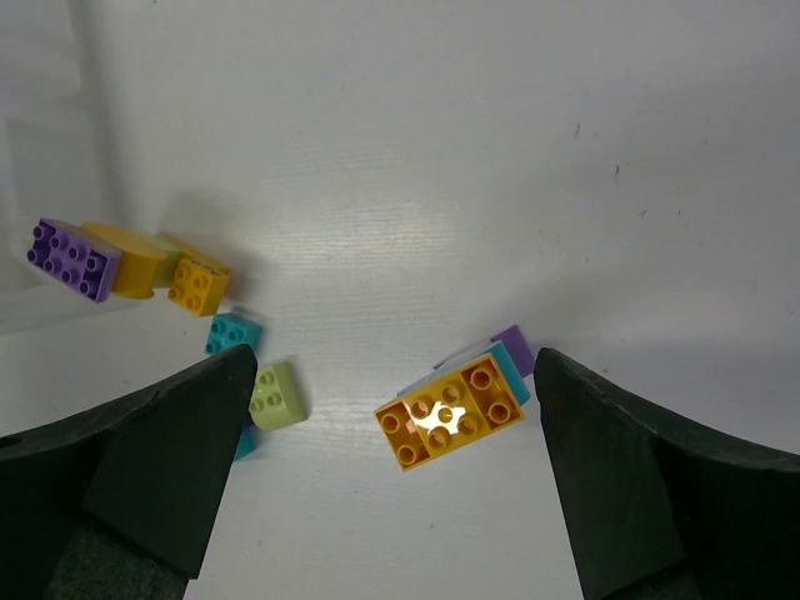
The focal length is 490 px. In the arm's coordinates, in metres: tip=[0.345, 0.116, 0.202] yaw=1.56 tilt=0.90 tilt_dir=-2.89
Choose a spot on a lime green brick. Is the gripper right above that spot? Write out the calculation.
Lime green brick: at (276, 403)
Spot straight below the gripper: (492, 321)
Offset right in the picture: about -0.151 m
Offset up in the picture: about -0.061 m
Picture right, in the arm's axes = (cos(yaw), sin(yaw)) = (cos(1.56), sin(1.56)) = (0.011, 1.000)
Picture up, in the arm's axes = (-sin(yaw), cos(yaw)) = (-1.000, 0.011)
Move = offset right * picture right + offset up * picture up = -0.151 * (0.011, 1.000) + (-0.061) * (-1.000, 0.011) = (0.059, -0.152) m
New position = tip + move = (0.345, 0.116) + (0.059, -0.152) = (0.404, -0.036) m
Length of the move = sqrt(0.059^2 + (-0.152)^2) = 0.163 m
Lined up (within 0.02 m)? 0.163 >= 0.02, so no
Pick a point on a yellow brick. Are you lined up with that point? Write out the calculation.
Yellow brick: at (198, 286)
Spot straight below the gripper: (492, 321)
Offset right in the picture: about -0.201 m
Offset up in the picture: about 0.024 m
Picture right, in the arm's axes = (cos(yaw), sin(yaw)) = (cos(1.56), sin(1.56)) = (0.011, 1.000)
Picture up, in the arm's axes = (-sin(yaw), cos(yaw)) = (-1.000, 0.011)
Move = offset right * picture right + offset up * picture up = -0.201 * (0.011, 1.000) + 0.024 * (-1.000, 0.011) = (-0.026, -0.201) m
New position = tip + move = (0.345, 0.116) + (-0.026, -0.201) = (0.319, -0.085) m
Length of the move = sqrt((-0.026)^2 + (-0.201)^2) = 0.203 m
Lined up (within 0.02 m)? 0.203 >= 0.02, so no
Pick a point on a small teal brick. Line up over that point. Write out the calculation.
Small teal brick: at (231, 330)
Spot straight below the gripper: (492, 321)
Offset right in the picture: about -0.187 m
Offset up in the picture: about -0.009 m
Picture right, in the arm's axes = (cos(yaw), sin(yaw)) = (cos(1.56), sin(1.56)) = (0.011, 1.000)
Picture up, in the arm's axes = (-sin(yaw), cos(yaw)) = (-1.000, 0.011)
Move = offset right * picture right + offset up * picture up = -0.187 * (0.011, 1.000) + (-0.009) * (-1.000, 0.011) = (0.007, -0.187) m
New position = tip + move = (0.345, 0.116) + (0.007, -0.187) = (0.352, -0.071) m
Length of the move = sqrt(0.007^2 + (-0.187)^2) = 0.187 m
Lined up to begin with (within 0.02 m)? 0.187 >= 0.02, so no
